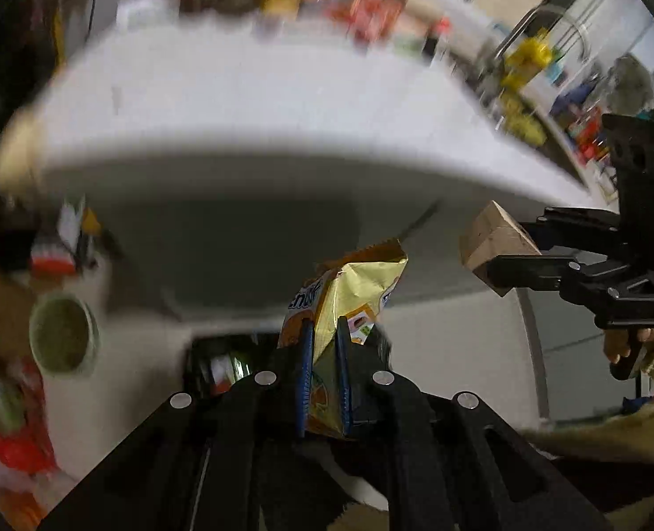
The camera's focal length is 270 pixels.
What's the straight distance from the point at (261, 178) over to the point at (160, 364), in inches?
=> 31.5 inches
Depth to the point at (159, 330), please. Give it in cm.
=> 73.5 centimeters
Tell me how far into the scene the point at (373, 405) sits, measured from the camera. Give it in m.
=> 0.069 meters
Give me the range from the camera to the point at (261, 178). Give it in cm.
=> 17.3 centimeters
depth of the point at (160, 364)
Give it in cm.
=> 69.8 centimeters
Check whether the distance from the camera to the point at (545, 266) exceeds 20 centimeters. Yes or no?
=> no
